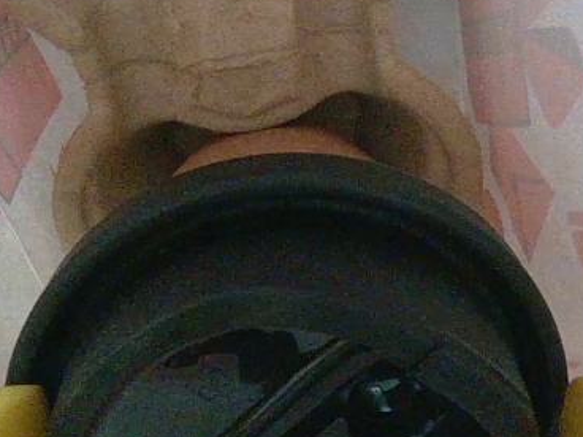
Aligning the claw with the takeout coffee at (284, 274) in the end effector's frame takes 0.1 inches left and 1.1 inches up.
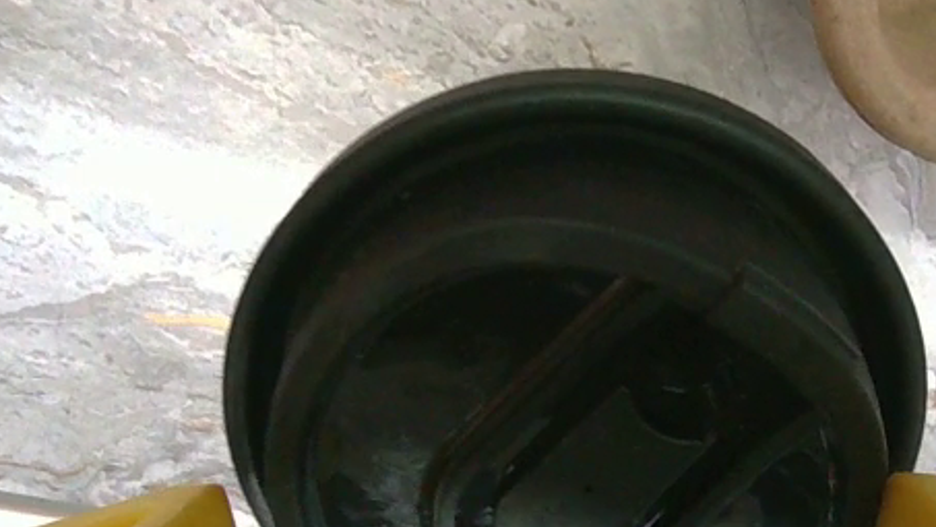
Aligning the claw with the takeout coffee at (565, 381) in the end effector's frame takes 0.0 inches right and 0.9 inches up.
